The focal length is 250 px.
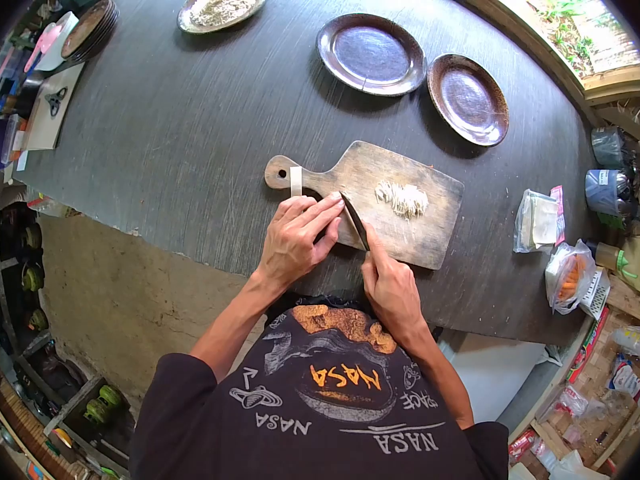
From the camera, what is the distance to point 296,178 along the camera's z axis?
35.0 centimetres

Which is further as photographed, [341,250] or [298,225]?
[341,250]

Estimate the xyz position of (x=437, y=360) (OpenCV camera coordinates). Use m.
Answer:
(0.183, 0.184, 0.315)

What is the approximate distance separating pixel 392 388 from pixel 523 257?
0.449m

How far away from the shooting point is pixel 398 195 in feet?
1.190

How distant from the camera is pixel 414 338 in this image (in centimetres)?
31.3

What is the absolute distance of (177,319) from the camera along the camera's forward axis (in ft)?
4.495

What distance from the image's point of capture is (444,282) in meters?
0.409

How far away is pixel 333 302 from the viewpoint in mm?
381

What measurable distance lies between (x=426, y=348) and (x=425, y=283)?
12.7cm

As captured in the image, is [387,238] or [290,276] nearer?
[290,276]

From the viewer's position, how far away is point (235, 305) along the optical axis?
34.2cm

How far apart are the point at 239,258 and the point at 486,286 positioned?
483mm

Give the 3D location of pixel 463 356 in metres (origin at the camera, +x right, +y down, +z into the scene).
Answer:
(0.416, 0.329, 0.559)

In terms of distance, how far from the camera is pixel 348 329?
0.296m

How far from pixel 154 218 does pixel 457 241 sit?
21.34 inches

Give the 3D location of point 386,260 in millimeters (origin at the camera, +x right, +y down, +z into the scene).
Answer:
(90, 28, 325)

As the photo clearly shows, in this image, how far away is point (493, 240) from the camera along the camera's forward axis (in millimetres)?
405

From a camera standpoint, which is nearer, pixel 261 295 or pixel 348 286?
pixel 261 295

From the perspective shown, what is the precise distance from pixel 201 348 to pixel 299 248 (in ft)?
0.732

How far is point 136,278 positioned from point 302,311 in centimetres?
157.3
